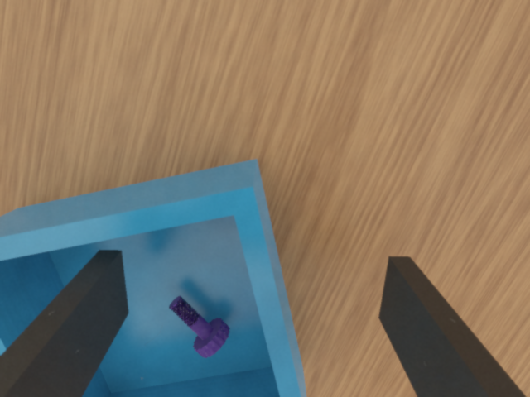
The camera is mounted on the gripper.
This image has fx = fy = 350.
Operator: Determine the axial distance between the fingertips and the bolt. No need to be exact.
Robot: 1 cm
Operator: Relative to my gripper, is the bolt on the left or the right?
Robot: Left
Operator: Point <155, 76> is the target. How far do I shift sideways and vertically to align? No need to be exact.
Robot: Left: 3 cm, up: 6 cm
Operator: How far are you from the tray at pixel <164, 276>? Measure from the fingertips. No need to be exact.
Robot: 4 cm
Operator: Please say if point <514, 285> is on the left or right of the tool.
Robot: Right
Operator: Move the end effector until it points at point <314, 160> — how far in each direction, sideways and vertical? No need to be exact.
Robot: Right: 2 cm, up: 4 cm
Operator: Along the direction of approach, how far does point <314, 160> lie ahead of the tips? No need to be exact.
Robot: 2 cm
